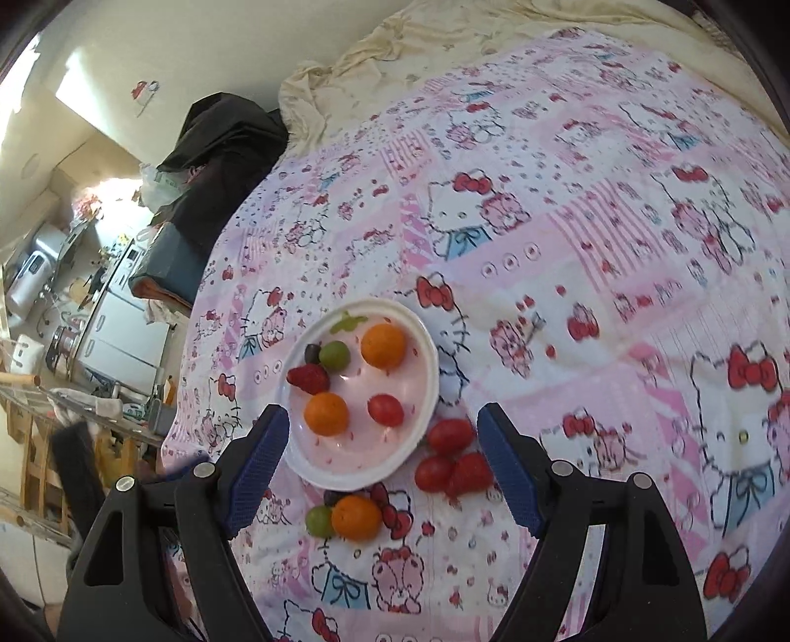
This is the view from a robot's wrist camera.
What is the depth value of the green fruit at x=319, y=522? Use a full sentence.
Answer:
Along the camera's viewing axis, the green fruit at x=319, y=522 is 23.6 centimeters out.
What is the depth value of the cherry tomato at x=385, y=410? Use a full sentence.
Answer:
Along the camera's viewing axis, the cherry tomato at x=385, y=410 is 25.8 centimeters out.
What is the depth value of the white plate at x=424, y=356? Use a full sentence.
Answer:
Along the camera's viewing axis, the white plate at x=424, y=356 is 26.7 centimeters out.
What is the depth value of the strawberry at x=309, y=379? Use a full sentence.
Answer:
Along the camera's viewing axis, the strawberry at x=309, y=379 is 31.5 centimeters out.
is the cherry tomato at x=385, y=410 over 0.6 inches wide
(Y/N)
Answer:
Y
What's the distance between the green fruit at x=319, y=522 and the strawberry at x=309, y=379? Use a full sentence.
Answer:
The green fruit at x=319, y=522 and the strawberry at x=309, y=379 sit about 14.9 centimeters from each other.
